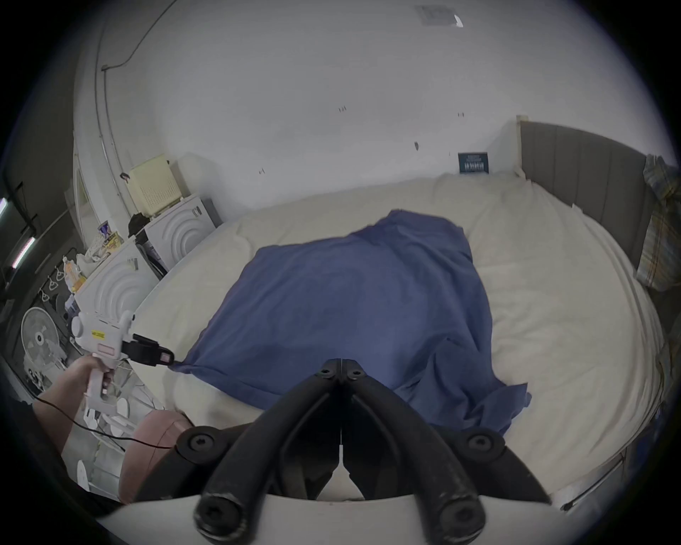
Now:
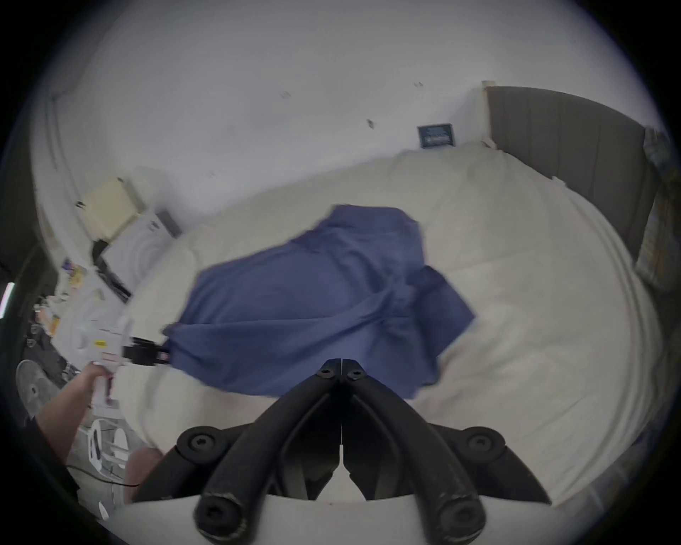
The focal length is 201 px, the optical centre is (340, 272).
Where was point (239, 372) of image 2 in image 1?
[304, 332]
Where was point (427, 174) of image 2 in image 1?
[466, 195]
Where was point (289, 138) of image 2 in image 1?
[342, 150]
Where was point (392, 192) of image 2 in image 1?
[437, 206]
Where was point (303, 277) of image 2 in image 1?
[366, 262]
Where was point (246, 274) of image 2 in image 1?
[308, 256]
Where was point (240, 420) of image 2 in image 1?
[302, 374]
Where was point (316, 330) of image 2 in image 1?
[382, 299]
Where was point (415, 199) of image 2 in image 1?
[457, 213]
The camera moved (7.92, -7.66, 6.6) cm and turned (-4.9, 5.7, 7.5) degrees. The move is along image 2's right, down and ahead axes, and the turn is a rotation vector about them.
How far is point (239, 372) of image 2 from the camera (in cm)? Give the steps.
Match in image 1: (304, 332)
Lens distortion: too large to triangulate
Estimated depth ≈ 27.5 cm
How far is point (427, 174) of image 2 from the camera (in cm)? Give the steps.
Match in image 1: (466, 195)
Lens distortion: too large to triangulate
Estimated depth ≈ 55.7 cm
